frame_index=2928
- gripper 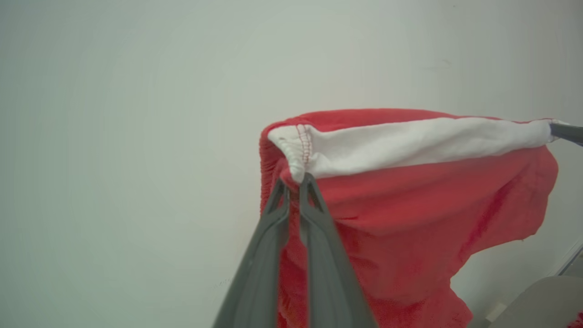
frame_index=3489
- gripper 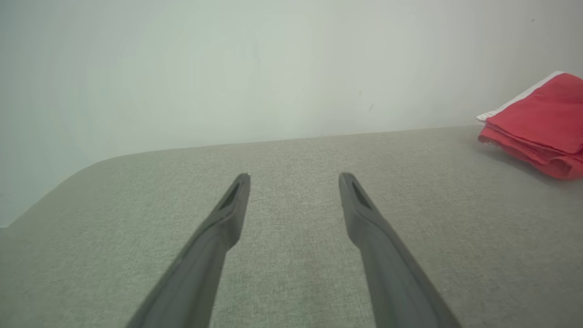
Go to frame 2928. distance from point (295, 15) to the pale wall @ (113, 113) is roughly 25.7 centimetres
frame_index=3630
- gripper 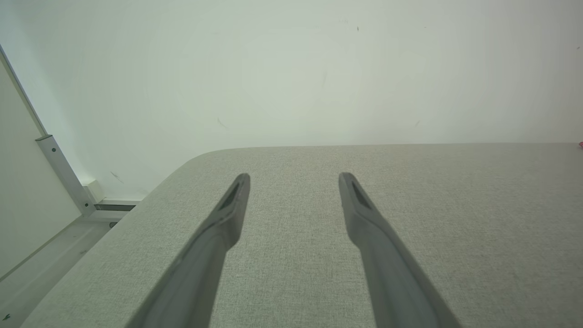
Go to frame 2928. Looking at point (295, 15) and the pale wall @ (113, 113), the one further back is point (295, 15).
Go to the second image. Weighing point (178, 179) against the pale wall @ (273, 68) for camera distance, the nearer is point (178, 179).
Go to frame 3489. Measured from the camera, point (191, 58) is 46.9 centimetres away.
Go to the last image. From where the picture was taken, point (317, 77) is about 61.2 centimetres away.
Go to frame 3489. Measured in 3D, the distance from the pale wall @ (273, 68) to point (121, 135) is 40.7 centimetres.
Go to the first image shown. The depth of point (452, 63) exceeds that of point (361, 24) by 5.7 centimetres.
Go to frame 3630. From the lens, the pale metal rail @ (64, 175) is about 79.5 centimetres away.
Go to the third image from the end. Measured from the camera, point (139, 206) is 27.7 centimetres away.
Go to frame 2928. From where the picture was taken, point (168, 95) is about 26.0 centimetres away.
